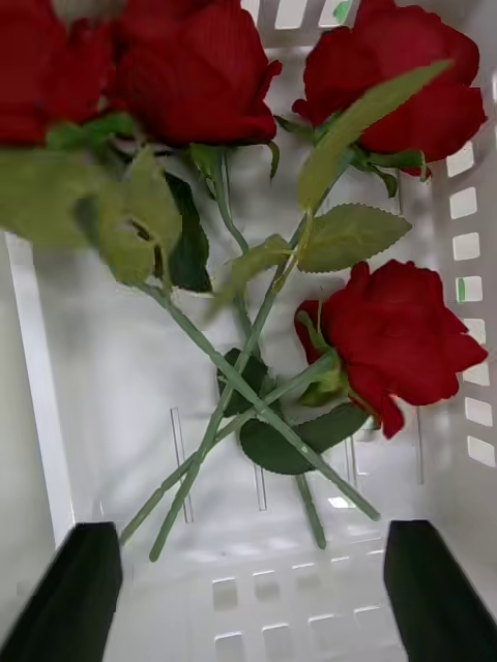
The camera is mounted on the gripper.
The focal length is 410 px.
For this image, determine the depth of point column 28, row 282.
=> 207 millimetres.
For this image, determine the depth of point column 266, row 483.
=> 258 millimetres.
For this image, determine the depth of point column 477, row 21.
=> 209 millimetres.
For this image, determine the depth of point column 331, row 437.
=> 221 millimetres.
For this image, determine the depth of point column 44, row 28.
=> 160 millimetres.
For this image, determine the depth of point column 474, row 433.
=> 250 millimetres.
